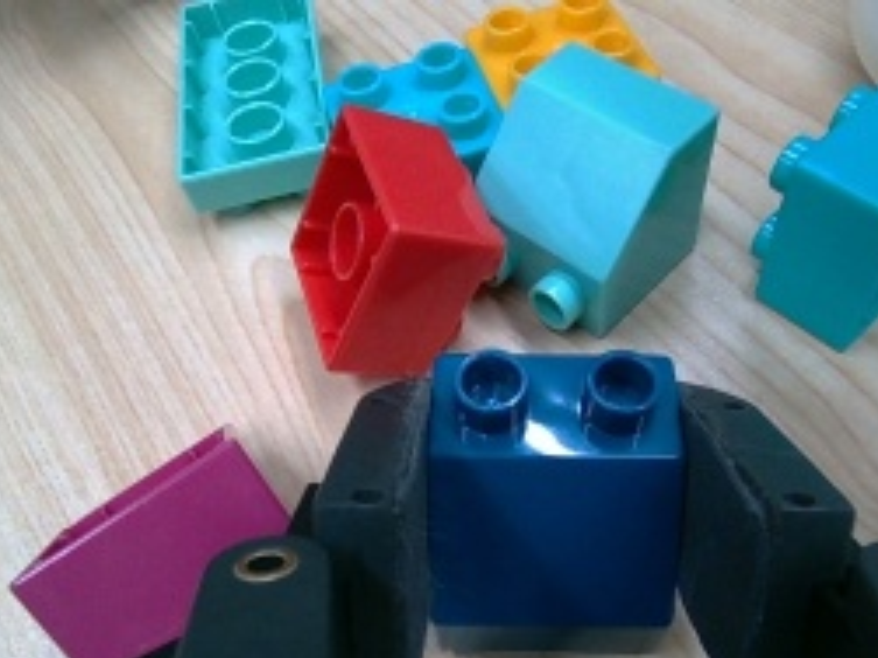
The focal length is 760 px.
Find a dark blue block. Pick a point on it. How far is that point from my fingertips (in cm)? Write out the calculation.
Where the fingertips would meet: pixel (548, 464), depth ≈ 11.2 cm
Dark blue block: pixel (554, 502), depth ≈ 9.1 cm
Forward = object depth - fingertip depth = 9.1 - 11.2 = -2.1 cm
Right of the fingertips ≈ -0.1 cm
Down from the fingertips ≈ 0.3 cm
Distance = √(forward² + right² + down²) = √((-2.1)² + (-0.1)² + 0.3²) = 2.1 cm
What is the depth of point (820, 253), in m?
0.120
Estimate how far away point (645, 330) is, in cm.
13.8
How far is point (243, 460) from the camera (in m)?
0.096
